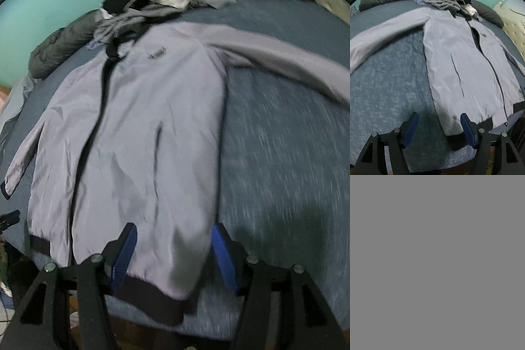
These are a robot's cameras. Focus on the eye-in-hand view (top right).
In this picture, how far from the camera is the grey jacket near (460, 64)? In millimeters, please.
215 millimeters.
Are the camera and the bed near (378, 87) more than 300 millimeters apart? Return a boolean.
False
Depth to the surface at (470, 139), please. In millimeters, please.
67 millimeters.
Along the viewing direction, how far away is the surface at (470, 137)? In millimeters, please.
70 millimeters.
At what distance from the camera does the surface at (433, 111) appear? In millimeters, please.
157 millimeters.
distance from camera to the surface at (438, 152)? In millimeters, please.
129 millimeters.
